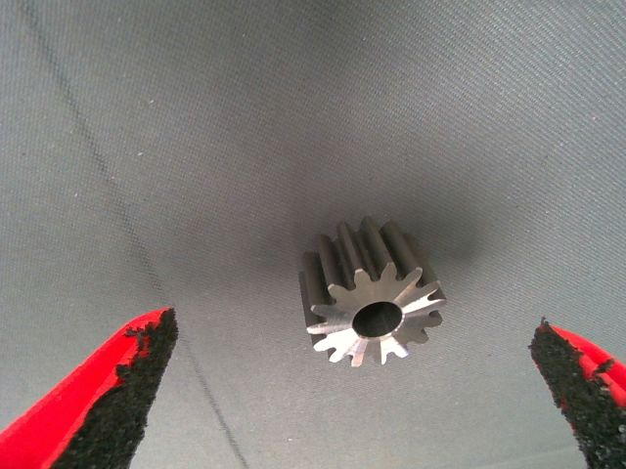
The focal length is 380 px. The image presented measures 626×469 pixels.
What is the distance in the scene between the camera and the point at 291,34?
0.091 m

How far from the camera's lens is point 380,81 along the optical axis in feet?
0.329

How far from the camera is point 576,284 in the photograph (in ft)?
0.518

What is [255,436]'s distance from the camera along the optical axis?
0.607 ft

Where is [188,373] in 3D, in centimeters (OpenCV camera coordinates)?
(-5.3, 5.4, 15.3)

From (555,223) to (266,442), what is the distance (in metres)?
0.163

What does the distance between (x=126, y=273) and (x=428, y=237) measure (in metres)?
0.101

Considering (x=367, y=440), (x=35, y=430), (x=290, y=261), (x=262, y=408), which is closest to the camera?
(x=35, y=430)

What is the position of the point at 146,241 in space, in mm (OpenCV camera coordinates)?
(-53, 1, 116)

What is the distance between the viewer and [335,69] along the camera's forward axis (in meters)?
0.097

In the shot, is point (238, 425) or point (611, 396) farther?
point (238, 425)

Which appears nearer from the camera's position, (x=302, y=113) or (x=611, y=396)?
(x=611, y=396)

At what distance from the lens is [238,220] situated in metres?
0.117

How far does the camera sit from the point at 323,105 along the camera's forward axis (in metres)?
0.101

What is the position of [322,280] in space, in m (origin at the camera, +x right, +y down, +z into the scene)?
(0.001, 0.013, 0.115)

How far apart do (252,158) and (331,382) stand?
11.0 cm

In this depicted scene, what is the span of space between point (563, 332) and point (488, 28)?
3.06 inches

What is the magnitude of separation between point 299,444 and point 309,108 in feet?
0.551

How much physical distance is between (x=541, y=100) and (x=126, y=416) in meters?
0.130

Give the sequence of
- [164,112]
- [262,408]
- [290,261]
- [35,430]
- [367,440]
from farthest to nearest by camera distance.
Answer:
[367,440]
[262,408]
[290,261]
[164,112]
[35,430]

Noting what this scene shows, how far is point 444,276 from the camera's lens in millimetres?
143

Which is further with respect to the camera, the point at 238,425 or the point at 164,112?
the point at 238,425

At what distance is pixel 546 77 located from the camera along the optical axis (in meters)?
0.106
